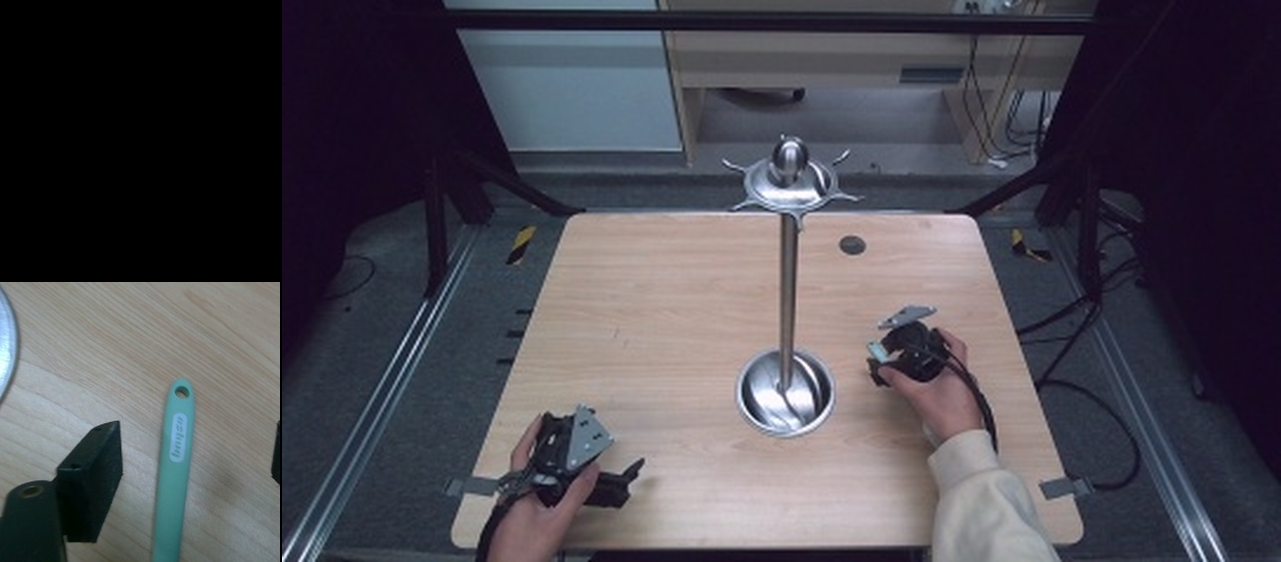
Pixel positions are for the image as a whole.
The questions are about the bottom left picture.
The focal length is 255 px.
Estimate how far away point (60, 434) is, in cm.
11.8
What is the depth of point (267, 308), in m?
0.171
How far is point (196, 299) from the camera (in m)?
0.162
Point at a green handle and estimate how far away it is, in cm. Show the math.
Pixel: (175, 475)
Endpoints: (158, 469), (189, 472)
Apparent size = sqrt((189 - 158)**2 + (472 - 469)**2) = 31 px
Real size ~ 1.5 cm
Distance = focal length * real size / apparent size = 255 * 1.5 / 31 = 12.3 cm
